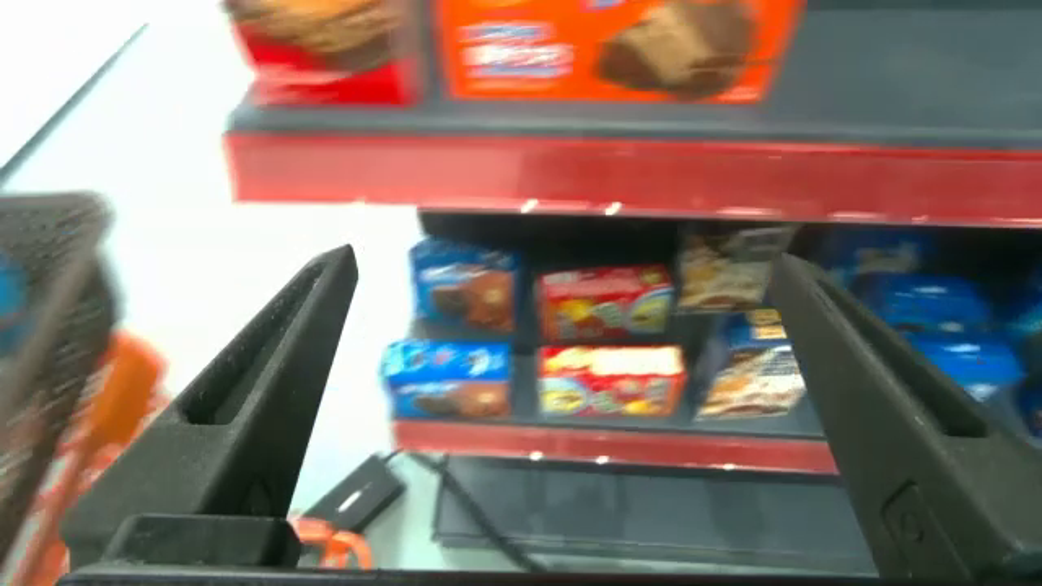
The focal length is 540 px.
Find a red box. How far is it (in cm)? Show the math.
Pixel: (598, 381)
Edge pixels: (539, 381), (684, 381)
Apparent size = 684 - 539 = 145 px
Physical size ≈ 14.8 cm
Depth = focal length * physical size / apparent size = 540 * 14.8 / 145 = 55.1 cm
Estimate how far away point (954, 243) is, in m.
0.53
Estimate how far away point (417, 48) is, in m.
0.26
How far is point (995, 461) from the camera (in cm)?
7.2
